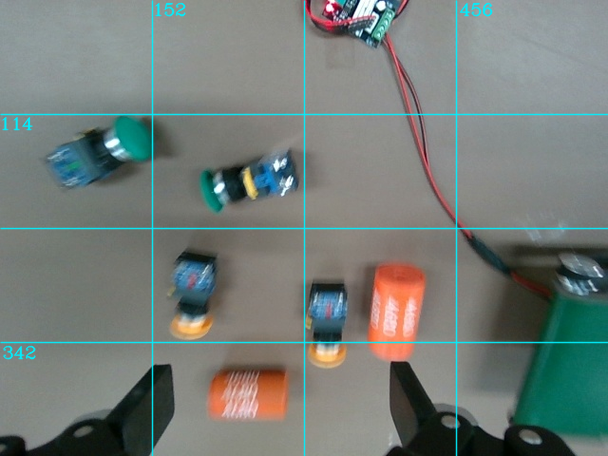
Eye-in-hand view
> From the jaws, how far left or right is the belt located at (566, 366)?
23.6 centimeters to the right
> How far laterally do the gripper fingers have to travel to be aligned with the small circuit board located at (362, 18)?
5.1 centimeters to the right
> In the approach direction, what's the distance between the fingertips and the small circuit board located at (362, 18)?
12.3 centimeters
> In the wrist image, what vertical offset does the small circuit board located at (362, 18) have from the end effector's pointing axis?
20.9 centimeters up
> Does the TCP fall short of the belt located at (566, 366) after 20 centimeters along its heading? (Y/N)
N
